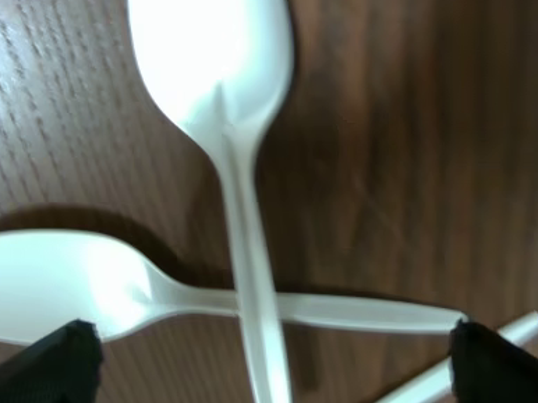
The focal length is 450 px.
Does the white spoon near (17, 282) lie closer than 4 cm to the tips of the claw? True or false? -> false
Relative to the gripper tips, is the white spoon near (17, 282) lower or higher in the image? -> higher
